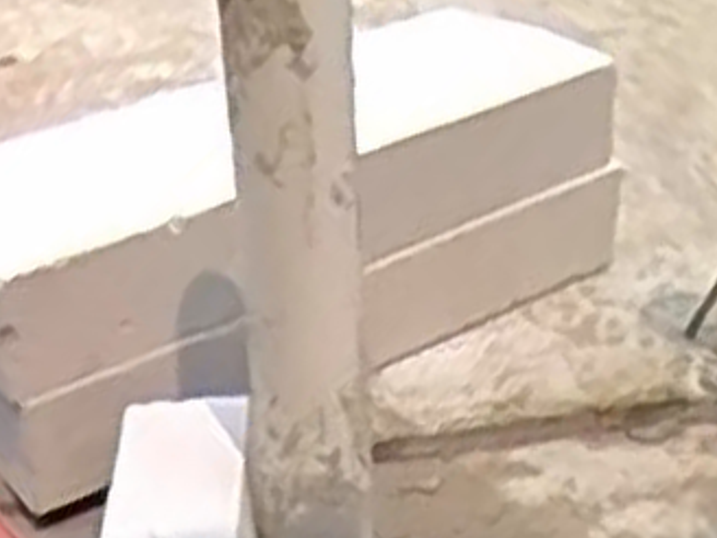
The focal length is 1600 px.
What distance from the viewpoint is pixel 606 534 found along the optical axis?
122.8 centimetres

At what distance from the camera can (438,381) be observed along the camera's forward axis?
1.349 m

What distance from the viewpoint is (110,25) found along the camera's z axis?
2.158 m

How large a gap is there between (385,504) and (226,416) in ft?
0.518

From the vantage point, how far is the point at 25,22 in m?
2.191

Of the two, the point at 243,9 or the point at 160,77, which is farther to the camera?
the point at 160,77

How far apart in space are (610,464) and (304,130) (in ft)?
1.580

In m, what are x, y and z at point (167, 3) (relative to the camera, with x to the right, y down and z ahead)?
(-0.264, -0.367, 2.213)

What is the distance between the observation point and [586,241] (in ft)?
4.989

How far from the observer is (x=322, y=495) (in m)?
1.065

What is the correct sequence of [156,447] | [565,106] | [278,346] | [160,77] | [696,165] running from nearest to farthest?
[278,346] → [156,447] → [565,106] → [696,165] → [160,77]

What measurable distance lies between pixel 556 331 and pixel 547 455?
6.78 inches

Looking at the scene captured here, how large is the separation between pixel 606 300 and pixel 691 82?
2.144ft

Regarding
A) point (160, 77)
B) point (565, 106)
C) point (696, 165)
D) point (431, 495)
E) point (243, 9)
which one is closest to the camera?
point (243, 9)

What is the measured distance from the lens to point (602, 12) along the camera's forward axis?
89.06 inches

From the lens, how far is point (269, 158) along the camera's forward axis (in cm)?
94.9

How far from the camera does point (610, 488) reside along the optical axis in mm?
1274

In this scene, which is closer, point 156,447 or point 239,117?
point 239,117

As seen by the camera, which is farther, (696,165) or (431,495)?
(696,165)

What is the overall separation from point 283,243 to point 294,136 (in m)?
0.076

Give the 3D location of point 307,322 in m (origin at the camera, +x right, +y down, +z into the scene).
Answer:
(-0.032, 0.033, 1.007)

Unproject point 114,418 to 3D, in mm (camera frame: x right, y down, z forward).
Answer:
(-175, 108, 1163)

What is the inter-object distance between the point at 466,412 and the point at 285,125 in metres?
0.453
